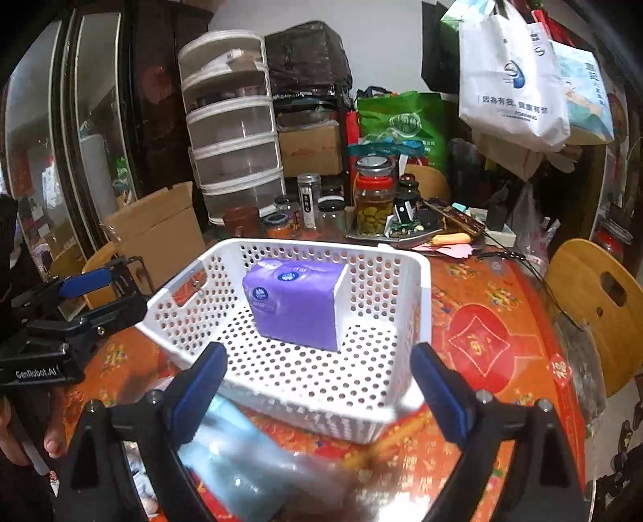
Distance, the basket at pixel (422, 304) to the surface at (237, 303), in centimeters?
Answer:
around 31cm
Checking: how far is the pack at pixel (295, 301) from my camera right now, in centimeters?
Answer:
around 28cm
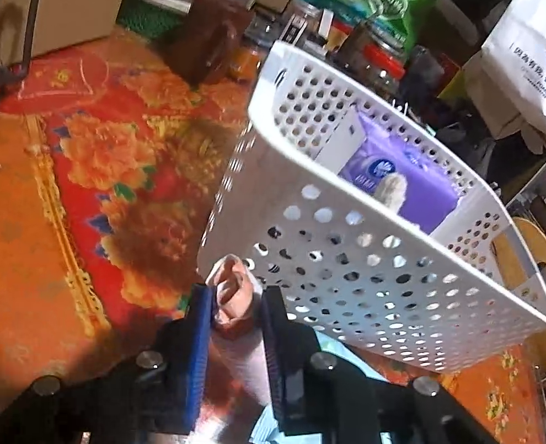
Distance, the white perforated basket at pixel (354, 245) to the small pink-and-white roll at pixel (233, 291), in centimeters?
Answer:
around 6cm
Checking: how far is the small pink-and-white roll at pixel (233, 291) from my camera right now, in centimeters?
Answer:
around 13cm
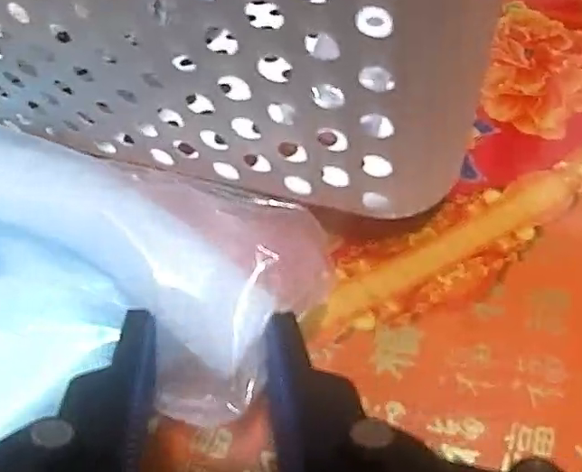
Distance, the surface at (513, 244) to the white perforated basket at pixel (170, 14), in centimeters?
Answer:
around 12cm
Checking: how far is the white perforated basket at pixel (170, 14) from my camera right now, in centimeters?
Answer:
around 12cm
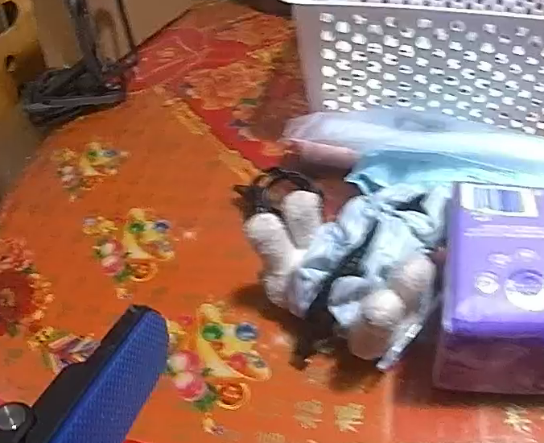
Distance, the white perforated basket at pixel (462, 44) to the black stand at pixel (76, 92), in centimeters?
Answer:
around 39cm
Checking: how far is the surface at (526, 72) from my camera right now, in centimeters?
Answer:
around 32cm
